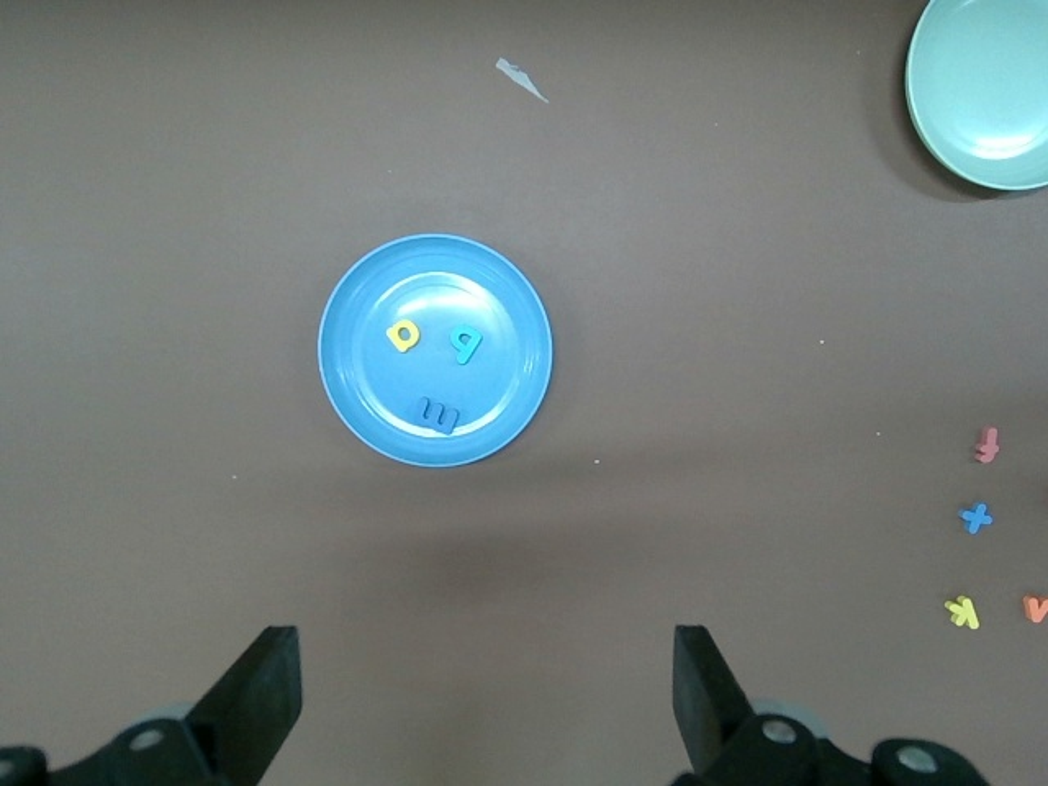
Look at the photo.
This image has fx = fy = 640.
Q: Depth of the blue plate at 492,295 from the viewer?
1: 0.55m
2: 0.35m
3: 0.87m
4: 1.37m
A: 1
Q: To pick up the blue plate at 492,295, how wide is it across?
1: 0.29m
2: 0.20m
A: 2
